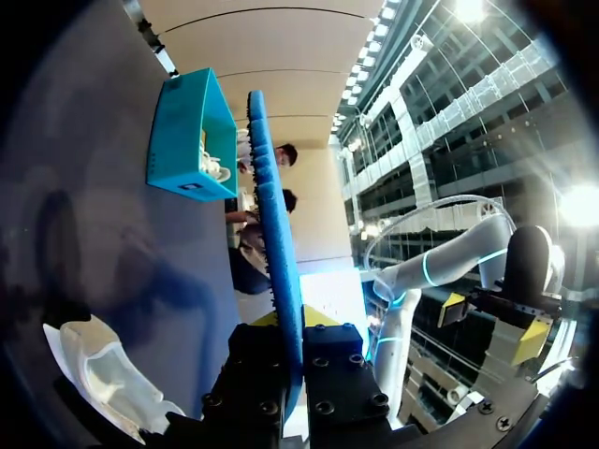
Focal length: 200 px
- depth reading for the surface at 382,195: 6.13 metres
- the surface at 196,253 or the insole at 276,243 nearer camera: the insole at 276,243
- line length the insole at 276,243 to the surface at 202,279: 0.66 metres
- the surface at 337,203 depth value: 2.57 metres
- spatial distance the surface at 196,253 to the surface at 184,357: 0.34 metres
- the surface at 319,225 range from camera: 2.46 metres
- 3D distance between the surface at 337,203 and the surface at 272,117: 1.44 metres
